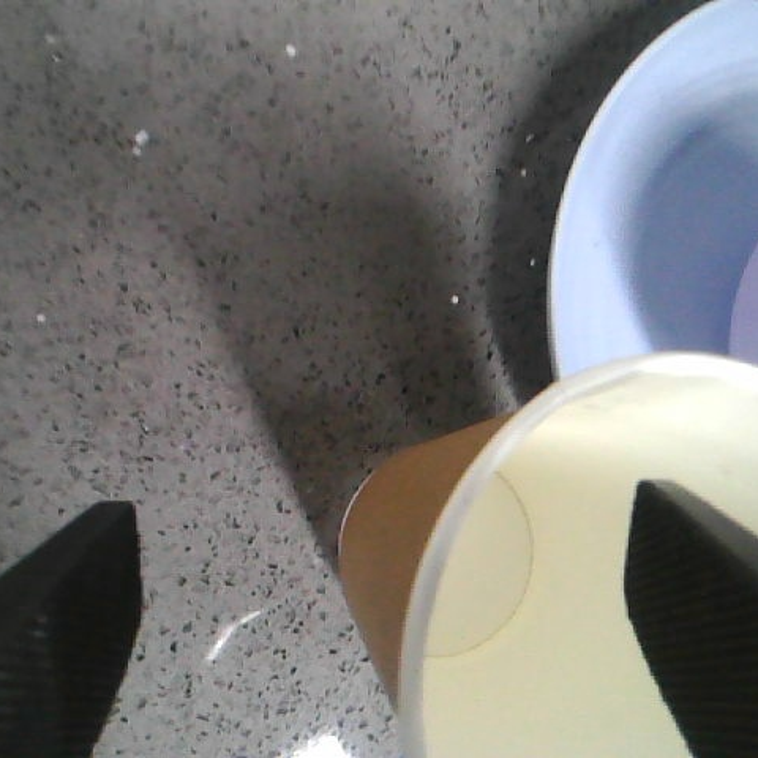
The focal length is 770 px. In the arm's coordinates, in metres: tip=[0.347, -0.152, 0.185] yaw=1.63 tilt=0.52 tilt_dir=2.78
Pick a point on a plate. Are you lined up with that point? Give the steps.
Plate: pixel (750, 98)
Spot straight below the gripper: (382, 536)
Gap right in the picture ≈ 0.155 m
Gap up in the picture ≈ 0.127 m
Picture right, in the arm's axes = (cos(yaw), sin(yaw)) = (cos(1.63), sin(1.63)) = (-0.059, 0.998)
Picture up, in the arm's axes = (-sin(yaw), cos(yaw)) = (-0.998, -0.059)
Move = gap right · picture right + gap up · picture up = 0.155 · (-0.059, 0.998) + 0.127 · (-0.998, -0.059) = (-0.136, 0.147) m
Goal = tip + move = (0.347, -0.152) + (-0.136, 0.147) = (0.211, -0.005) m
Length of the move = √((-0.136)² + 0.147²) = 0.200 m
Lined up (within 0.02 m)? 0.200 ≥ 0.02, so no
